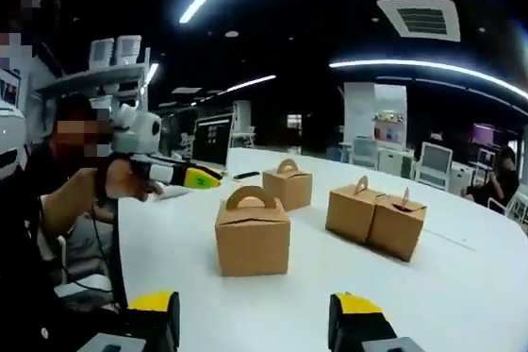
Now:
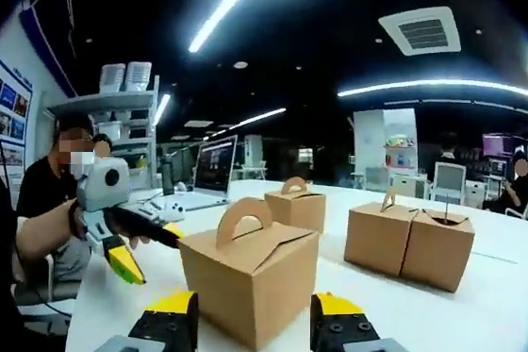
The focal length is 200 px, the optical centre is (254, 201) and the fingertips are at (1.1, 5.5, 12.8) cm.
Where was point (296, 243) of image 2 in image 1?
[288, 218]
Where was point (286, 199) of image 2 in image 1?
[281, 178]
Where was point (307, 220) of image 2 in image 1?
[298, 195]
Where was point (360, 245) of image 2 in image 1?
[337, 219]
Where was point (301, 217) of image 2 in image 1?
[293, 193]
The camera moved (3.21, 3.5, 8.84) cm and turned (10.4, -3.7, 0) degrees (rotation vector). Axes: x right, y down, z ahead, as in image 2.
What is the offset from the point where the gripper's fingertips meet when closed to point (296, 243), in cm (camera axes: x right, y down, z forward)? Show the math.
Match in image 1: (288, 218)
Lens distortion: small
Without the rotation = (288, 218) rotated by (-10.4, 3.7, 0) degrees = (303, 256)
Shift in y = 256 - 243 = 13 px
Pixels from centre = 256 - 201 = 55 px
Depth = (focal length * move down - pixels from centre * move ahead) / shift = (200 * 3.5 - 55 * 8.84) / 13 = (700 - 486.2) / 13 = 213.8 / 13 = 16.4 cm
Right of the camera = (x - centre x) * depth / focal length = (296 - 254) * 16.4 / 200 = 3.4 cm
Down from the camera = (y - centre y) * depth / focal length = (243 - 201) * 16.4 / 200 = 3.4 cm
Offset = (right, down, depth) - fingertips = (3.4, 3.4, 16.4) - (1.1, 5.5, 12.8) = (2.3, -2.1, 3.6) cm
Between the fingers? no
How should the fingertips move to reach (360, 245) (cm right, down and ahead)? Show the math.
Match in image 1: (337, 219)
Lens distortion: too large to triangulate
Estimated depth ≈ 25.7 cm
Right of the camera ≈ 15.5 cm
Down from the camera ≈ 6.5 cm
Offset = (right, down, depth) - fingertips = (15.5, 6.5, 25.7) - (1.1, 5.5, 12.8) = (14.4, 1.0, 12.9) cm
Between the fingers? no
